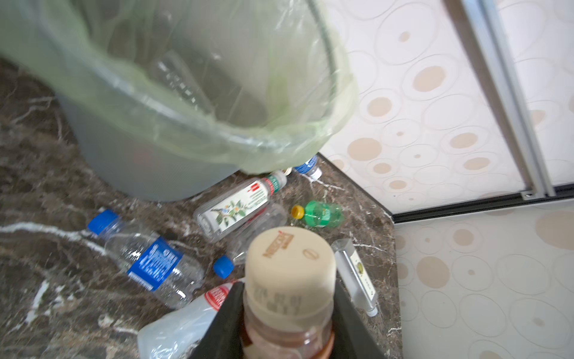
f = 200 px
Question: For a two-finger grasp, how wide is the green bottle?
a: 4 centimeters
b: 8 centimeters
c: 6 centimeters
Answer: c

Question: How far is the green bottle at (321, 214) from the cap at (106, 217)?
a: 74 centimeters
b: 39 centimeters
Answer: b

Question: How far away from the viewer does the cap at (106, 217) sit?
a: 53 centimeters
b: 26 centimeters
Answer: b

